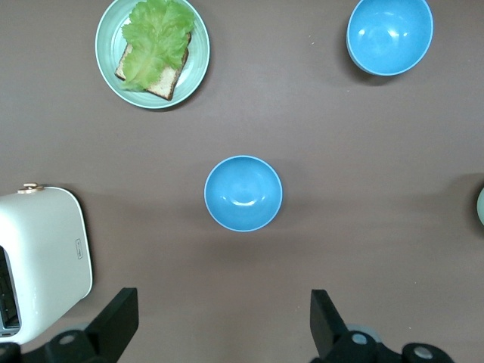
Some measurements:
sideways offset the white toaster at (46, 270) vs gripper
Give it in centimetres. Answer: left 30.2
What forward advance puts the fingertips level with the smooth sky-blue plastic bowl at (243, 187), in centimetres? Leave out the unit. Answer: 38.4
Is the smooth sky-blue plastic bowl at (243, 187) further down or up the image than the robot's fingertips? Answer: Up
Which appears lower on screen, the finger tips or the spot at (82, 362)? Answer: The spot at (82, 362)
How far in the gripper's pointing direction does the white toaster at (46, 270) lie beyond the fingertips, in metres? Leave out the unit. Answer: 0.286
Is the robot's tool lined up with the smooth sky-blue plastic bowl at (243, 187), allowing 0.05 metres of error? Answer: Yes
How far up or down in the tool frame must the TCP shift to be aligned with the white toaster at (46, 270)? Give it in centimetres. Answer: down 9.8
